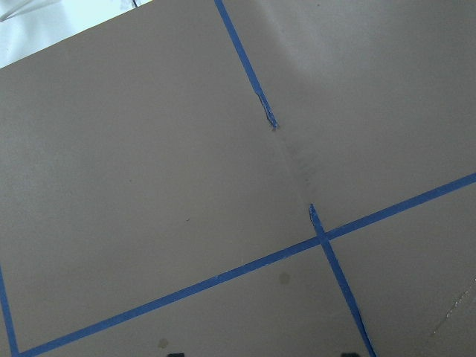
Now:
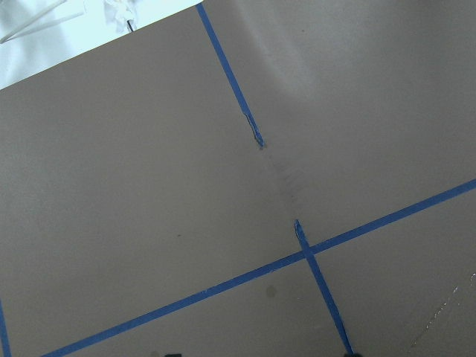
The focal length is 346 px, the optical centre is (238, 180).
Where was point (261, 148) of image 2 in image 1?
[274, 129]
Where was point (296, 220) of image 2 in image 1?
[310, 204]
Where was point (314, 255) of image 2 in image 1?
[329, 241]
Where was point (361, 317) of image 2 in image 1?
[379, 305]
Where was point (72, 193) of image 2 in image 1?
[77, 176]
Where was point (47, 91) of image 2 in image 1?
[49, 70]
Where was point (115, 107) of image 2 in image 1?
[120, 86]
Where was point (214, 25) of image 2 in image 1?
[224, 0]
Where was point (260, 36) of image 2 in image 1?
[273, 11]
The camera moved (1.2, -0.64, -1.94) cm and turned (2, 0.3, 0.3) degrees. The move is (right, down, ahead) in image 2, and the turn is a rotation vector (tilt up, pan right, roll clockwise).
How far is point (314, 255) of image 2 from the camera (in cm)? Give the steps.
Match in image 1: (329, 241)
Lens distortion: small
With the camera's turn undone = (329, 241) rotated by (-2, -0.3, -0.3) degrees = (328, 253)
Parallax in x = 328 - 314 = 14 px
Pixels from centre = 328 - 238 = 90 px
Depth = (focal length × move right - pixels from centre × move ahead) / parallax = (346 × 1.2 - 90 × (-1.94)) / 14 = (415.2 - (-174.6)) / 14 = 589.8 / 14 = 42.1 cm
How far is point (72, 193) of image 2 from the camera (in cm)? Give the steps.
Match in image 1: (77, 176)
Lens distortion: small
With the camera's turn undone = (77, 176) rotated by (-2, -0.3, -0.3) degrees = (75, 189)
Parallax in y = 189 - 193 = -4 px, too small to triangulate
Depth ≈ 48.1 cm
